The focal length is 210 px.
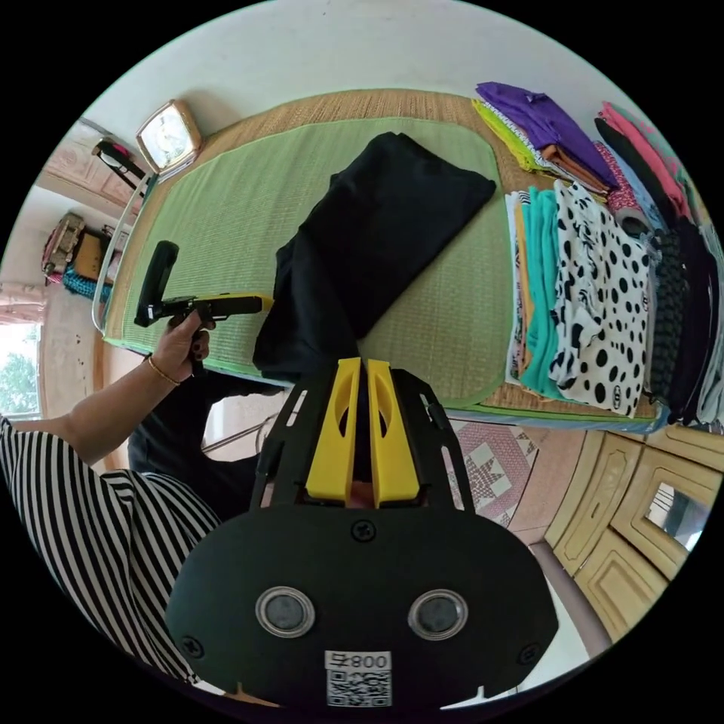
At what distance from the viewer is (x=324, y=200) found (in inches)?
12.24

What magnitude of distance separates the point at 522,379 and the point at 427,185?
375 millimetres

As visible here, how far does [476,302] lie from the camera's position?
301 mm

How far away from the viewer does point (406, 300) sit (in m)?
0.316

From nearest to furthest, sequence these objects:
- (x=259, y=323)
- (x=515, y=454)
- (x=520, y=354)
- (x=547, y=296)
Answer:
(x=547, y=296) < (x=520, y=354) < (x=259, y=323) < (x=515, y=454)

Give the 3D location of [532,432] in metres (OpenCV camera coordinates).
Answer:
(0.805, 0.310, 0.789)

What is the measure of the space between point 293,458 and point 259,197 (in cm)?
56.4

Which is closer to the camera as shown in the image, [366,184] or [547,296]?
[547,296]

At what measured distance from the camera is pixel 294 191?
1.149 feet

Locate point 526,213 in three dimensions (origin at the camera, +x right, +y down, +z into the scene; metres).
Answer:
(0.260, -0.245, 0.222)

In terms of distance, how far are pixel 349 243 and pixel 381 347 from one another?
185 mm

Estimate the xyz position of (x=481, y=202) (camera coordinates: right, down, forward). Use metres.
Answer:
(0.222, -0.311, 0.290)

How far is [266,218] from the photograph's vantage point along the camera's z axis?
0.359 m

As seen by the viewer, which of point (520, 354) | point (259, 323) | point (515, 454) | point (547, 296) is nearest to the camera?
point (547, 296)

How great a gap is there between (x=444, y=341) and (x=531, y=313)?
14.1cm

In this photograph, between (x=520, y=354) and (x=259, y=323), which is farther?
(x=259, y=323)

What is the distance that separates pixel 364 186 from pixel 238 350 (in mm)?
387

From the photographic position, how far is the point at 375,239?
31.6 cm

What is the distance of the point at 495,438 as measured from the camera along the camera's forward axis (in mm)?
811

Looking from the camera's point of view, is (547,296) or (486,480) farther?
(486,480)

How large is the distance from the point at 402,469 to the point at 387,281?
300 millimetres

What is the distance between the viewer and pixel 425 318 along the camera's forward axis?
1.020 feet

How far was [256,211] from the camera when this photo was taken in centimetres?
36.4
